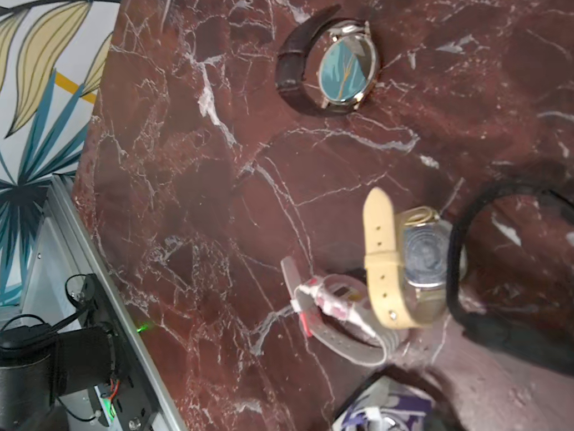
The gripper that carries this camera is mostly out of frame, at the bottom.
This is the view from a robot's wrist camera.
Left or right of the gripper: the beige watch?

right

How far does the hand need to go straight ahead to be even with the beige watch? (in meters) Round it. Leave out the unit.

0.06

